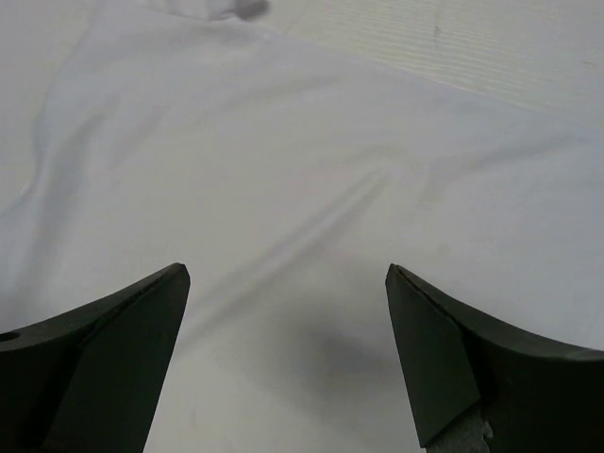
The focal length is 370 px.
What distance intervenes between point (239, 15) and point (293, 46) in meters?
0.057

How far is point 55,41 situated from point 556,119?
1.425 feet

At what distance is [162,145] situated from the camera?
0.317 metres

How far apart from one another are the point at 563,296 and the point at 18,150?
0.478 metres

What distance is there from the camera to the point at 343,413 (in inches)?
10.75

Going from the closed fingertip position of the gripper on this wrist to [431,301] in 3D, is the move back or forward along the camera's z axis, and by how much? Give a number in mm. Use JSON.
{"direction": "back", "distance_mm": 47}

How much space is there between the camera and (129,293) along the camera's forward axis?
0.348 feet

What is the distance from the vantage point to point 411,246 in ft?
0.875

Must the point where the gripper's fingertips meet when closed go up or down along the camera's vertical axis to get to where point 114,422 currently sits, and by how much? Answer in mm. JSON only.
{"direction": "down", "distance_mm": 31}

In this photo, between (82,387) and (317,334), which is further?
(317,334)

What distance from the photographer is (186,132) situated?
0.313 meters

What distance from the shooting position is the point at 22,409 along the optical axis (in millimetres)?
62

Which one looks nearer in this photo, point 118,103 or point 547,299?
point 547,299

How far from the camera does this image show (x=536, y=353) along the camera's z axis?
6.4 cm

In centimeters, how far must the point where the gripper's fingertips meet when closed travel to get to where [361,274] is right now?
13.5

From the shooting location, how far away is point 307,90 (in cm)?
28.9

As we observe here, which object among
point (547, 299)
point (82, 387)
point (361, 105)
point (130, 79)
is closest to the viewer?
point (82, 387)

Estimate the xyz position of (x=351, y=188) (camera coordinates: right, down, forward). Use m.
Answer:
(0.037, -0.033, 0.278)

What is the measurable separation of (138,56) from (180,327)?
242mm

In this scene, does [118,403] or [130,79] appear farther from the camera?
[130,79]

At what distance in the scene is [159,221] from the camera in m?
0.315

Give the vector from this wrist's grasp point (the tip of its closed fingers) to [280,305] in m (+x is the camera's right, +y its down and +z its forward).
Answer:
(-0.010, 0.040, 0.138)

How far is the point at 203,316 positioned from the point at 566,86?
1.030 feet

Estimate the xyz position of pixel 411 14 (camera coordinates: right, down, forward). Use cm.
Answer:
(8.2, -16.2, 27.3)

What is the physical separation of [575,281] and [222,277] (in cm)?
25.2

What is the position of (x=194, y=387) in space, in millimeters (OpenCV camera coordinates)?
(-88, 127, 302)

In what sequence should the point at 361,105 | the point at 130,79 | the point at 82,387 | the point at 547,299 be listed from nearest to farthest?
the point at 82,387
the point at 547,299
the point at 361,105
the point at 130,79
